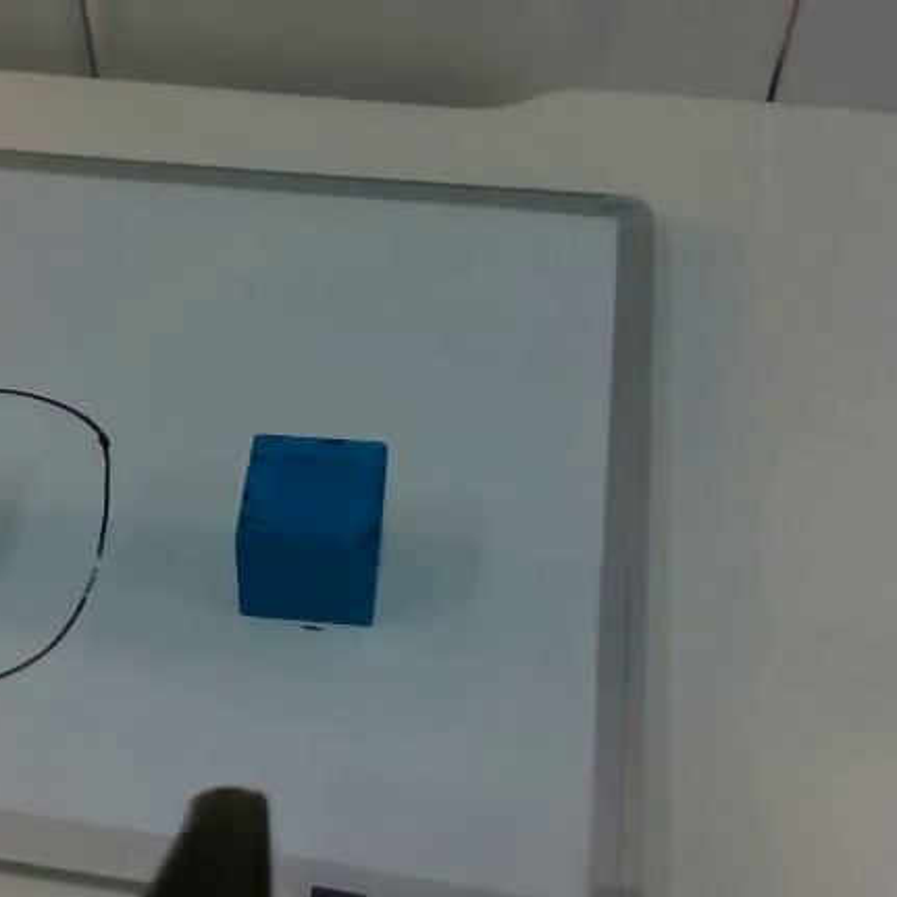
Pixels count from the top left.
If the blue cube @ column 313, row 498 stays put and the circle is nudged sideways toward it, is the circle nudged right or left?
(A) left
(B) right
B

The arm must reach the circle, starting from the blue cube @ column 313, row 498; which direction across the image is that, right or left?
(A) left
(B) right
A

